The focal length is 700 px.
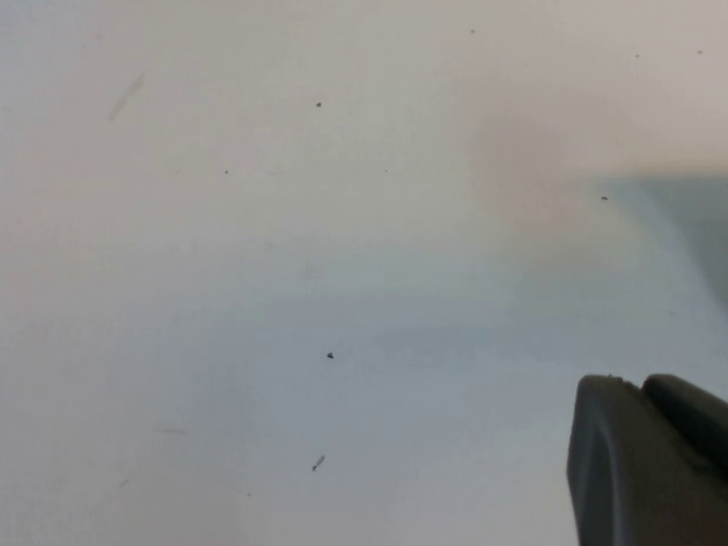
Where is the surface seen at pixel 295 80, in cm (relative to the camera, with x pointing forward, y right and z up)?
(47.3, -4.6, 13.0)

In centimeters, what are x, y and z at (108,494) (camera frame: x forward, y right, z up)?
(25.2, -9.2, -8.0)

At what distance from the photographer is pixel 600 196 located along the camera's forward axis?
0.354 metres

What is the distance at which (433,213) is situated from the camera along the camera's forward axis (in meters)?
0.355

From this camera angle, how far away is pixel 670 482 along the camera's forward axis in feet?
0.249

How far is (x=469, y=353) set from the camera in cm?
28.6

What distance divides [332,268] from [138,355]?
0.312 ft

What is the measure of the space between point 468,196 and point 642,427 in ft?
0.921

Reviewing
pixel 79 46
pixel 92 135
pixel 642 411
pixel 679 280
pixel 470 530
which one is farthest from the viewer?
pixel 79 46

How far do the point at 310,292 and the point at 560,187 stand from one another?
14.2cm

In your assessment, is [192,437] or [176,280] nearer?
[192,437]

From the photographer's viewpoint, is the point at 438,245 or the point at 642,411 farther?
the point at 438,245

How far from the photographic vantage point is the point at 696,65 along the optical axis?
0.441 meters

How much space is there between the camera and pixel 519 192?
0.362 m

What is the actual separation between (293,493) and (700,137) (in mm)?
292

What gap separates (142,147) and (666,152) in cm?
29.9

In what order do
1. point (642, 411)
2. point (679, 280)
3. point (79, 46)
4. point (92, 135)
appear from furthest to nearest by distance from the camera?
1. point (79, 46)
2. point (92, 135)
3. point (679, 280)
4. point (642, 411)

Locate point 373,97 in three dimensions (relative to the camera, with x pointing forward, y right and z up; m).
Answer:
(0.447, 0.006, 0.112)

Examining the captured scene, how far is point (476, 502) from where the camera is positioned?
237 mm

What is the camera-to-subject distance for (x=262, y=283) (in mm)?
327

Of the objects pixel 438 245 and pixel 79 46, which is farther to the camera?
pixel 79 46

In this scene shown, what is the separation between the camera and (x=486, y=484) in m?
0.242

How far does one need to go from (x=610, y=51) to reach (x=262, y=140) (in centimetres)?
23.6
